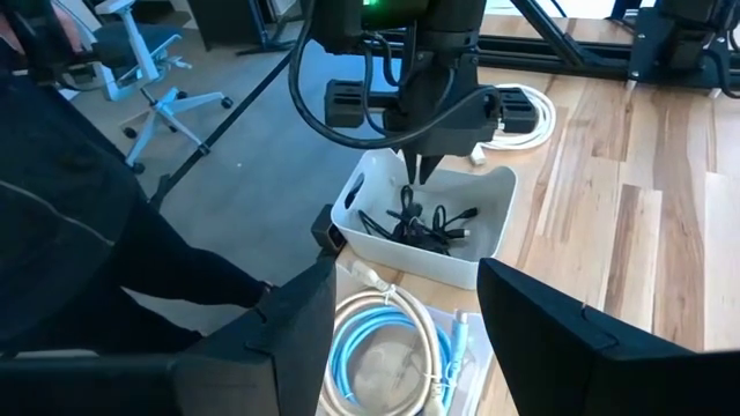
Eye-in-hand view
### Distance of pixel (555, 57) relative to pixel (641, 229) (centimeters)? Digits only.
36.2

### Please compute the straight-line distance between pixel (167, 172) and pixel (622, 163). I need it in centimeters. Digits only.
215.3

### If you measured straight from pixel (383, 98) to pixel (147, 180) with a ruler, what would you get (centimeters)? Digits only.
214.3

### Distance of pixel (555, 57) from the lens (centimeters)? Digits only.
66.2

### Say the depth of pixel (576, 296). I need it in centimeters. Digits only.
41.9

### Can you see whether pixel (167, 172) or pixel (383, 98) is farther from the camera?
pixel (167, 172)

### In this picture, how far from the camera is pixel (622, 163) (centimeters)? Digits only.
51.4

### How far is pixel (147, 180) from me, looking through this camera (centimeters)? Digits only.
204.8

